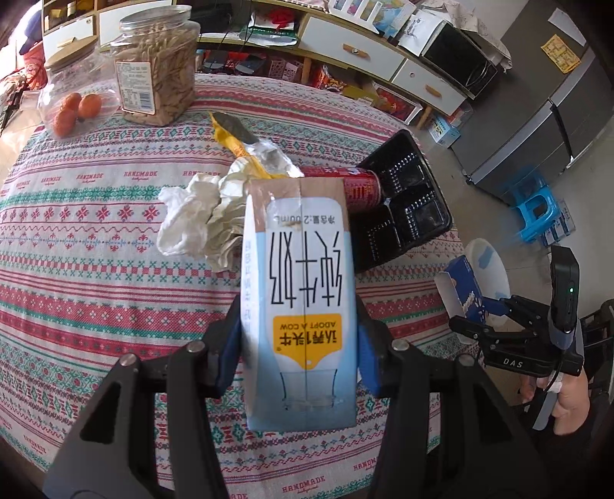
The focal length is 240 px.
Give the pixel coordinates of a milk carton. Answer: [297, 292]
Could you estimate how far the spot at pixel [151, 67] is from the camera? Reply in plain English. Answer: From where the picture was taken, the spot at pixel [151, 67] is about 16.1 centimetres away.
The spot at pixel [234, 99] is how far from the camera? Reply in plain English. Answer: The spot at pixel [234, 99] lies at roughly 29.2 centimetres from the camera.
